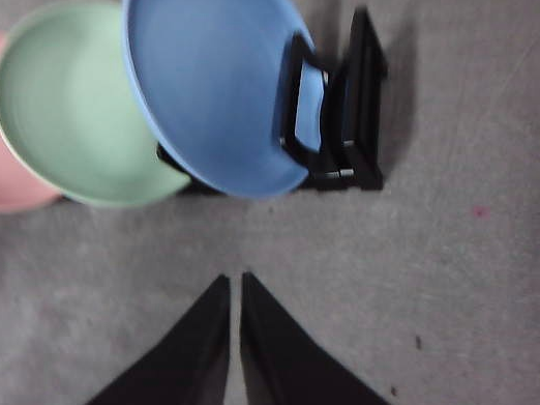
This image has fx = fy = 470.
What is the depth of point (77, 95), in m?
0.431
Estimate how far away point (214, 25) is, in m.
0.359
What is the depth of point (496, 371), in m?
0.284
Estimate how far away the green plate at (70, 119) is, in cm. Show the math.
Actual span ≈ 18.3 cm
Edges: (37, 12), (115, 206)
Apparent span = √((115 − 37)² + (206 − 12)²) = 209 px
Distance from the camera = focal length × actual span / apparent span = 470 × 18.3 / 209 = 41.2 cm
